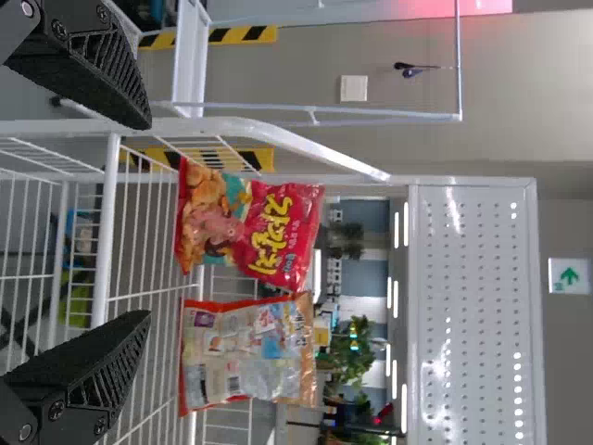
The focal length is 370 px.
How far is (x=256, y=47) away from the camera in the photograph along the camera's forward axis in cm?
176.0

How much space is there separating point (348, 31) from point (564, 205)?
1667 millimetres

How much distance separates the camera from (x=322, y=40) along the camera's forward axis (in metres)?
1.705

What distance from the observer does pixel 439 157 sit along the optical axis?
1.552 m

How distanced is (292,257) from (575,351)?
2.429m

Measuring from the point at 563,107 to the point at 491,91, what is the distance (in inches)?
11.27

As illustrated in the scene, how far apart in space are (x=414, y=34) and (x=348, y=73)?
13.46 inches

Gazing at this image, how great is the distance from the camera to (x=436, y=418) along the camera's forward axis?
1.765ft

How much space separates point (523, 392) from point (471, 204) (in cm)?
28.6

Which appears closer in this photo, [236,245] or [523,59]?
[236,245]

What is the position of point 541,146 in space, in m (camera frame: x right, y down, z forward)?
(1.012, -0.301, 1.485)

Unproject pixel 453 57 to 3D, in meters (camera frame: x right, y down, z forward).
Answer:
(0.695, -0.710, 1.592)

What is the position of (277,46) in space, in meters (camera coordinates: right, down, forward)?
(-0.088, -0.827, 1.741)

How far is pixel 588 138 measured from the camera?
1.451 m

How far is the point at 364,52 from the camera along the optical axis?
166.2 centimetres

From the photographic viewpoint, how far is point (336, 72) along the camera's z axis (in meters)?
1.669

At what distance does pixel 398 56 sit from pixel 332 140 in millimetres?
488

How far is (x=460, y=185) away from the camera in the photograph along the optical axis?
0.569 metres

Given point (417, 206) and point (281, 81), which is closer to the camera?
point (417, 206)

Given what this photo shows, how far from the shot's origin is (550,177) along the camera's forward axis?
5.538ft
